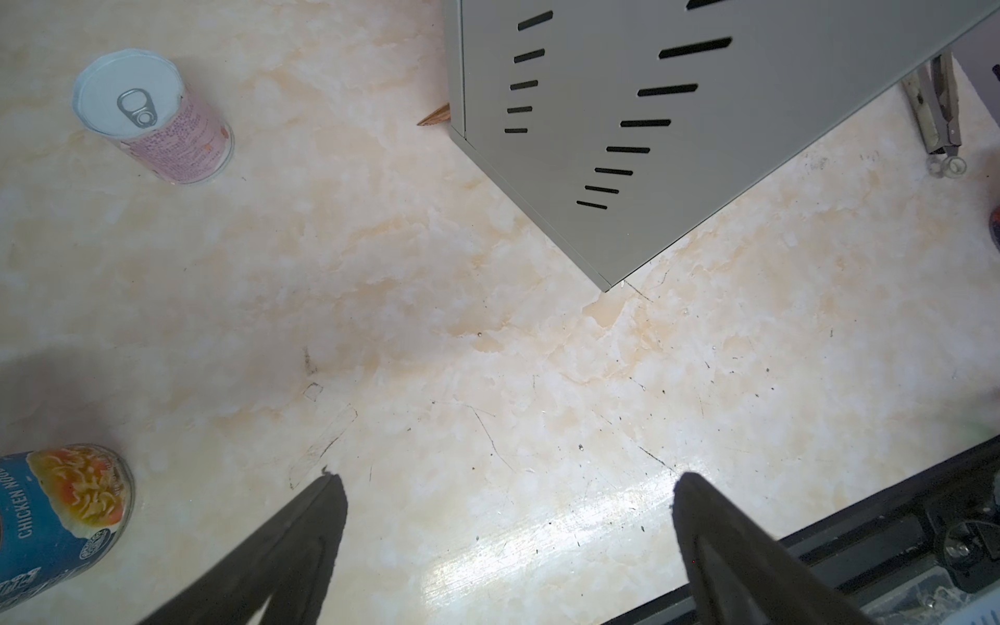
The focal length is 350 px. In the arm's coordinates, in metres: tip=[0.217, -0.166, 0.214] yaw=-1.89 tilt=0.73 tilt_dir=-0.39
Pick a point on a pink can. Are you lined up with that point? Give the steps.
Pink can: pixel (133, 100)
Where the gripper would land, going straight down: (485, 431)
Gap right in the picture ~ -0.270 m
Gap up in the picture ~ 0.229 m
Picture right, in the arm's axes = (cos(yaw), sin(yaw)) = (cos(-1.89), sin(-1.89)) = (-0.314, -0.949)
Picture up, in the arm's axes = (-sin(yaw), cos(yaw)) = (0.949, -0.314)
Move = gap right * picture right + gap up * picture up = -0.270 * (-0.314, -0.949) + 0.229 * (0.949, -0.314) = (0.302, 0.184) m
Goal = tip + move = (0.217, -0.166) + (0.302, 0.184) = (0.519, 0.018) m
Length of the move = sqrt(0.302**2 + 0.184**2) = 0.354 m
Lined up (within 0.02 m)? 0.354 >= 0.02, so no
